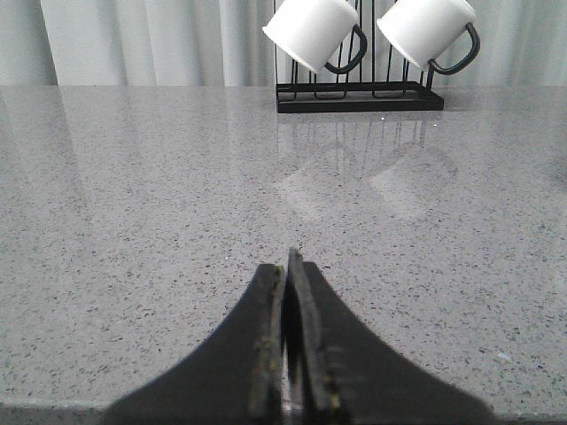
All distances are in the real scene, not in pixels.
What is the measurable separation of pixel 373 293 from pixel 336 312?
160mm

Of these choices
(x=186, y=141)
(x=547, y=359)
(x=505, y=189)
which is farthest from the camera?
(x=186, y=141)

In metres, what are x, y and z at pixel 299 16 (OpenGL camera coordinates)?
(0.018, 0.209, -0.517)

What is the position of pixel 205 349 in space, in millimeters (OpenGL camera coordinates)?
(-14, -27, -75)

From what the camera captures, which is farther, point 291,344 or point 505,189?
point 505,189

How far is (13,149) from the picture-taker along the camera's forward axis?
473 millimetres

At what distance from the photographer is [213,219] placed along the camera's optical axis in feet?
1.054

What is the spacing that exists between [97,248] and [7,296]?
58 millimetres

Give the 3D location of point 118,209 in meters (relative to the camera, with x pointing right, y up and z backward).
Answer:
(-0.129, -0.013, -0.338)

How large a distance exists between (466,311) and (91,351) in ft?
0.614

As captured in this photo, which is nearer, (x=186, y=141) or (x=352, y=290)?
(x=352, y=290)

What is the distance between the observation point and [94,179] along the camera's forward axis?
15.49 inches

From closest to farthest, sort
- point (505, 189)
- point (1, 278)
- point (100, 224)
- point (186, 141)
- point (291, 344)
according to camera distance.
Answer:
point (291, 344) → point (1, 278) → point (100, 224) → point (505, 189) → point (186, 141)

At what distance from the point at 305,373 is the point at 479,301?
18.7 centimetres

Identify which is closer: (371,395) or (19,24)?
(371,395)

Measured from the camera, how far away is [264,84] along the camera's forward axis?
0.773m

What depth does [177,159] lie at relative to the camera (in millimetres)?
436

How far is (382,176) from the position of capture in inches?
15.42

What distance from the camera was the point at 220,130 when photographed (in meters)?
0.528

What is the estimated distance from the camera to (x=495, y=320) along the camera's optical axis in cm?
22.0

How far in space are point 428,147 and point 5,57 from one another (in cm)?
73.3

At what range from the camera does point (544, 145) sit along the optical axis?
1.505ft

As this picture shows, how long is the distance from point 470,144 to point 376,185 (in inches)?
6.18
